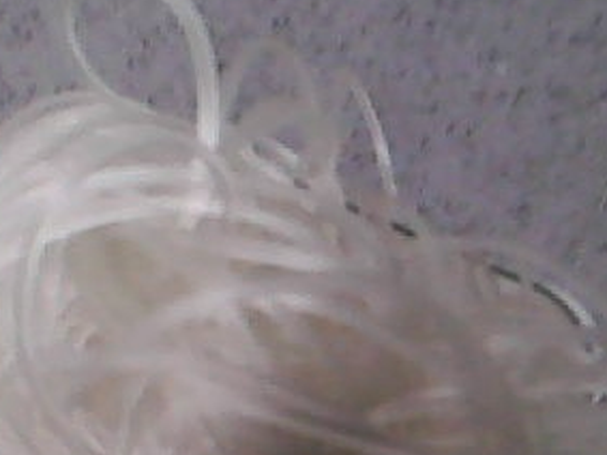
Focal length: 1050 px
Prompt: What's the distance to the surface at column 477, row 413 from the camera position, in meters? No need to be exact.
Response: Approximately 0.14 m.

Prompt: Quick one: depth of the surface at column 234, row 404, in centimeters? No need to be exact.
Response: It's 12 cm away.

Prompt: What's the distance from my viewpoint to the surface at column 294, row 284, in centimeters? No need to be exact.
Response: Maybe 13 cm.

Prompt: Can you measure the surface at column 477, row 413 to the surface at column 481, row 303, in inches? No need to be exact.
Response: 5 in

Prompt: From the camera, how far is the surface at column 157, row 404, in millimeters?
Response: Roughly 119 mm from the viewpoint.

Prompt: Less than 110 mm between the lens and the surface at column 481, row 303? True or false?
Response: False

